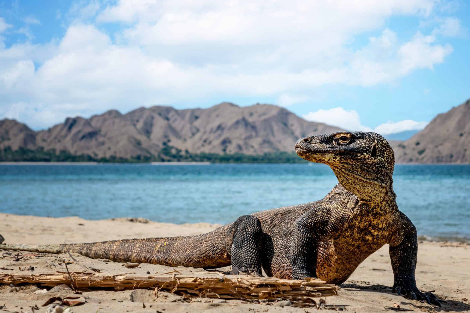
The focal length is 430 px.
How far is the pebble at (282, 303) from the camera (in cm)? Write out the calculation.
Edges: (273, 304), (291, 302)
Actual size ~ 15.7 cm
Size in the image = sqrt((291 - 273)**2 + (304 - 302)**2) = 18 px
Distance = focal length * actual size / size in the image = 430 * 15.7 / 18 = 375.1 cm
